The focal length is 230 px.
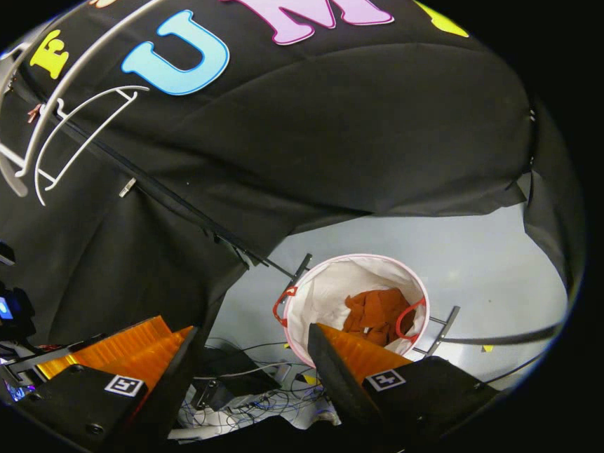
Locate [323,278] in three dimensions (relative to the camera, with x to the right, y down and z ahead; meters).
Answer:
(0.070, 0.180, 0.686)

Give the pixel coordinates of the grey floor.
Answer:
(473,254)

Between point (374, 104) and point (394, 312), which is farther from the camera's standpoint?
point (394, 312)

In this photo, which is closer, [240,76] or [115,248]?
[240,76]

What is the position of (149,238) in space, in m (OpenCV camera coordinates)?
(-0.697, 0.063, 0.865)

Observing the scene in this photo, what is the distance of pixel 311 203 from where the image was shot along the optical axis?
42.07 inches

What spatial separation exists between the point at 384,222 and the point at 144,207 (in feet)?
3.86

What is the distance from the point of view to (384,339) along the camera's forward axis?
0.72 meters

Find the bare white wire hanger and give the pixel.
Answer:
(90, 139)

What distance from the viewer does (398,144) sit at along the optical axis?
0.66 meters

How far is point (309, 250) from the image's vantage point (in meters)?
1.35

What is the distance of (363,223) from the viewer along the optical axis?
48.32 inches

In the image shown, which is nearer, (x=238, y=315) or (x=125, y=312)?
(x=125, y=312)

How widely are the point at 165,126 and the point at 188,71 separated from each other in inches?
9.90

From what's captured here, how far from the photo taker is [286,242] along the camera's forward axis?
4.856 feet

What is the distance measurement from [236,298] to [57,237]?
117.1 centimetres

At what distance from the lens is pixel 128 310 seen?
909 mm

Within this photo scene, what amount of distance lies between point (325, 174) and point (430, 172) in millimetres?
431

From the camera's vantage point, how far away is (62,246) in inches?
20.97

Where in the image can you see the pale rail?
[37,131]
